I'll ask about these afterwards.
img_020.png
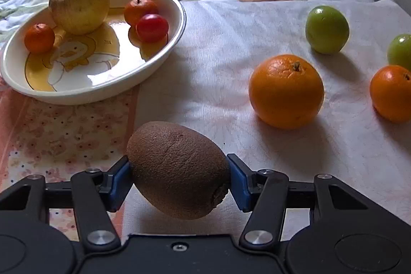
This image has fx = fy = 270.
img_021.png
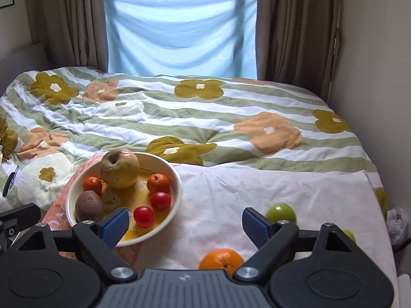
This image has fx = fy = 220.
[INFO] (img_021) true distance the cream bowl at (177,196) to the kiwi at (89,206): 14 cm.
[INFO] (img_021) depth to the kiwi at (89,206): 31 cm.
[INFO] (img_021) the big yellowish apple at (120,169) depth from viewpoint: 34 cm.
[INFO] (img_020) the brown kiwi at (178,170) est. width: 6 cm.
